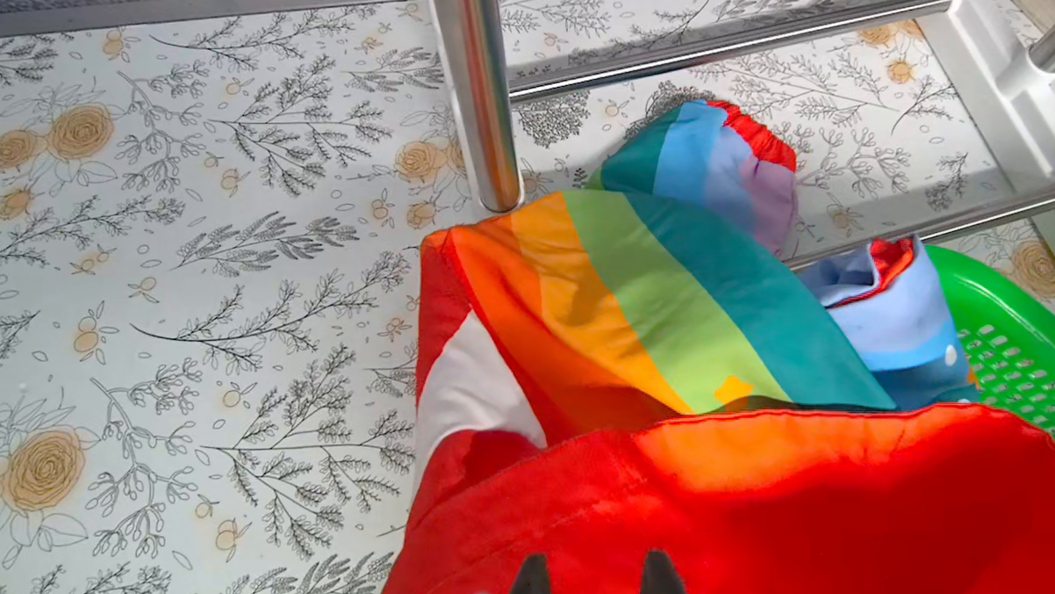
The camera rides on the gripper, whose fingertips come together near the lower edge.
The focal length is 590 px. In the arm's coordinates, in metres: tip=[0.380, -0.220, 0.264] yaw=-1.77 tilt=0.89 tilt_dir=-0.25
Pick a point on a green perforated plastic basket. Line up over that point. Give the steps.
Green perforated plastic basket: at (1037, 366)
Where the gripper would land: (556, 541)
Gap right in the picture ≈ 0.233 m
Gap up in the picture ≈ 0.075 m
Picture right, in the arm's axes = (cos(yaw), sin(yaw)) = (cos(-1.77), sin(-1.77)) = (-0.198, -0.980)
Picture up, in the arm's axes = (-sin(yaw), cos(yaw)) = (0.980, -0.198)
Move = gap right × picture right + gap up × picture up = 0.233 × (-0.198, -0.980) + 0.075 × (0.980, -0.198) = (0.027, -0.243) m
Target = tip + move = (0.380, -0.220) + (0.027, -0.243) = (0.407, -0.463) m
Distance to move = √(0.027² + (-0.243)²) = 0.244 m
Lined up to begin with (within 0.02 m)? 0.244 ≥ 0.02, so no
